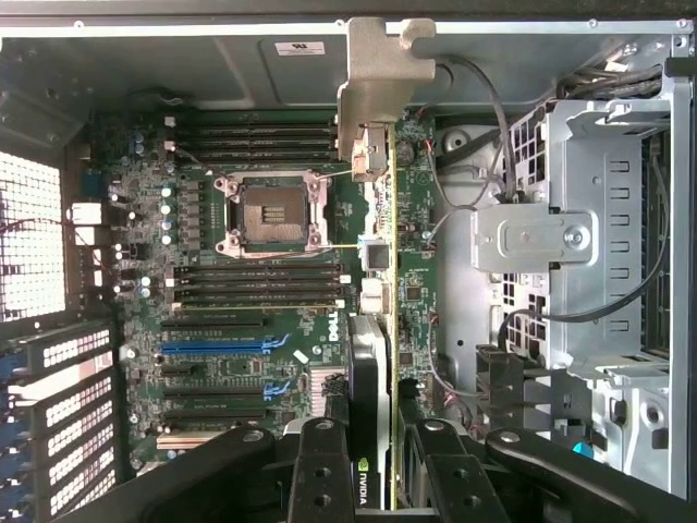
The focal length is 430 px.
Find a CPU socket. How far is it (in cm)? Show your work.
Pixel: (274, 207)
Opposite edges: (224, 215), (323, 215)
Apparent size = 323 − 224 = 99 px
Actual size ≈ 8.7 cm
Distance = focal length × actual size ÷ apparent size = 430 × 8.7 ÷ 99 = 37.8 cm
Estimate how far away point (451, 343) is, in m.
0.400
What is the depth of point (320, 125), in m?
0.374
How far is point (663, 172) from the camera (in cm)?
29.2
